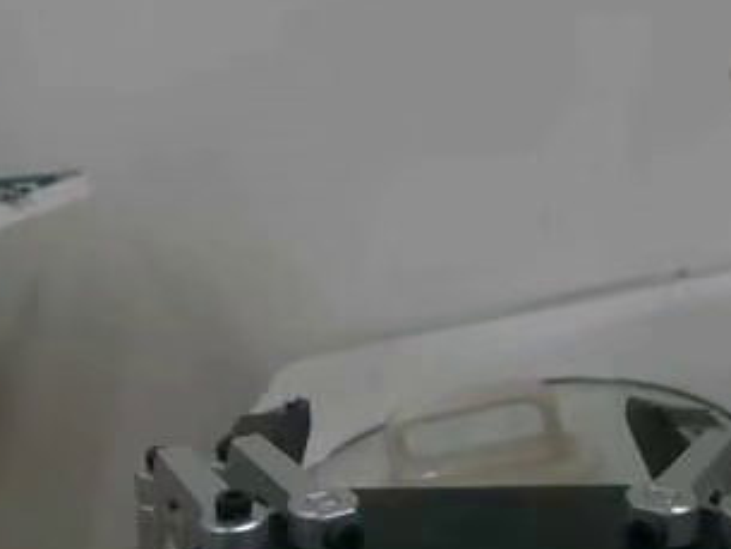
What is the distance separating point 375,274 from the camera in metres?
0.712

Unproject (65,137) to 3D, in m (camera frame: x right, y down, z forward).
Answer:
(-0.273, -0.126, 0.739)

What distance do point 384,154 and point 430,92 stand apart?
0.067 m

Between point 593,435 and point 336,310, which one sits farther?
point 336,310

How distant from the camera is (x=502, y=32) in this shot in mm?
628

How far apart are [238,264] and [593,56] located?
364mm

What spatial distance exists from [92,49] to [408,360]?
0.393m

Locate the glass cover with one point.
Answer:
(482, 408)

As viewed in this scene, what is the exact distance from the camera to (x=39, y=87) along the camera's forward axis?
28.75 inches

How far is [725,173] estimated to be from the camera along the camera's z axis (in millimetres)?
622

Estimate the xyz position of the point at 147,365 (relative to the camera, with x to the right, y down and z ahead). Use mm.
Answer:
(-209, 87, 789)

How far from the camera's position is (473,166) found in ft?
2.183

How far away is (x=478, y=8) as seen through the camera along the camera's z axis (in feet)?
2.059

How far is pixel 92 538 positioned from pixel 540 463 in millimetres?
623

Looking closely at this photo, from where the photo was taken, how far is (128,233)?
29.64 inches

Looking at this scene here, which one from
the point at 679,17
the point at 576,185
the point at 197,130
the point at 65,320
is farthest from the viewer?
the point at 65,320

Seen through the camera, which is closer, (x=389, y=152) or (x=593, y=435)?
(x=593, y=435)

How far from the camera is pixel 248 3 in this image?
66.7 centimetres
